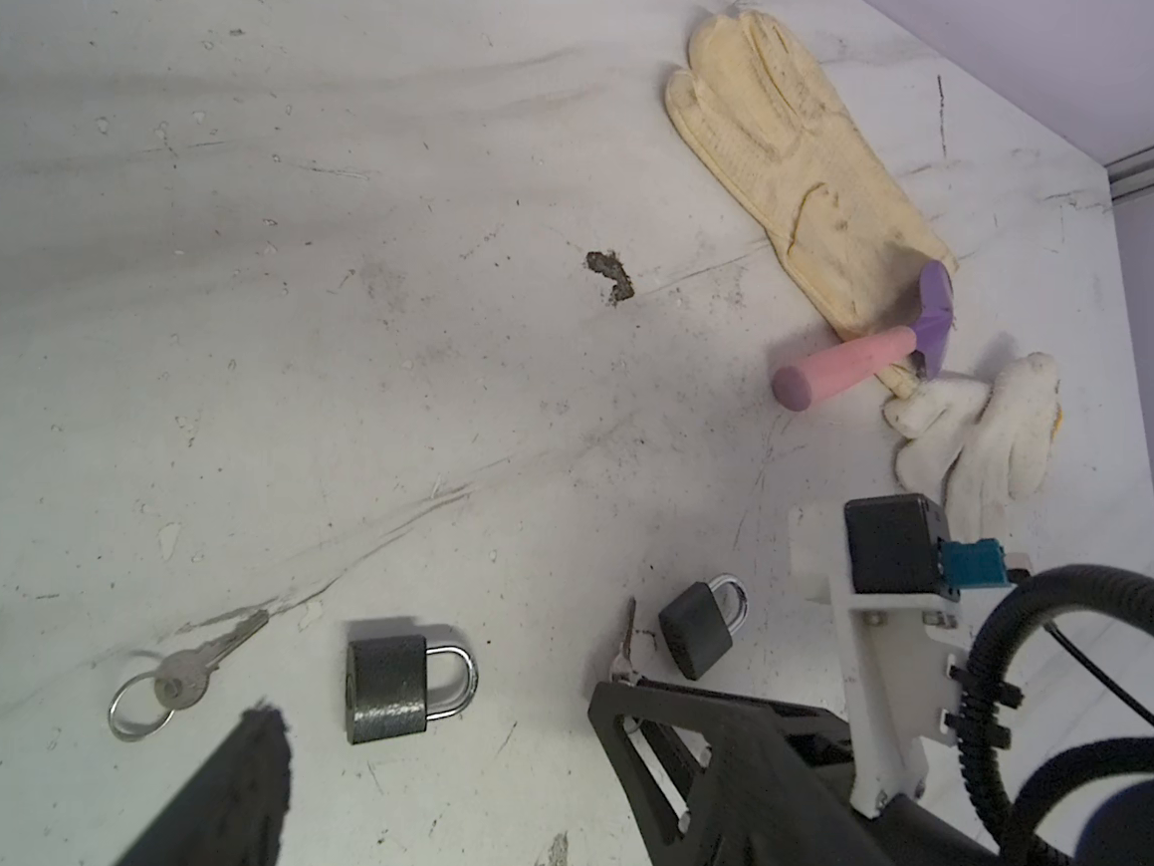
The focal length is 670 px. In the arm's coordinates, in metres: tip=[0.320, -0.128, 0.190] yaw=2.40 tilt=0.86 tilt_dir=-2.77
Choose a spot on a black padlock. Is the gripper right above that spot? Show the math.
Black padlock: pixel (698, 634)
Spot straight below the gripper: (282, 650)
Gap right in the picture ≈ 0.185 m
Gap up in the picture ≈ -0.002 m
Picture right, in the arm's axes = (cos(yaw), sin(yaw)) = (cos(2.40), sin(2.40)) = (-0.737, 0.675)
Picture up, in the arm's axes = (-sin(yaw), cos(yaw)) = (-0.675, -0.737)
Move = gap right * picture right + gap up * picture up = 0.185 * (-0.737, 0.675) + (-0.002) * (-0.675, -0.737) = (-0.135, 0.126) m
New position = tip + move = (0.320, -0.128) + (-0.135, 0.126) = (0.185, -0.002) m
Distance to move = sqrt((-0.135)^2 + 0.126^2) = 0.185 m
Lined up (within 0.02 m)? 0.185 >= 0.02, so no
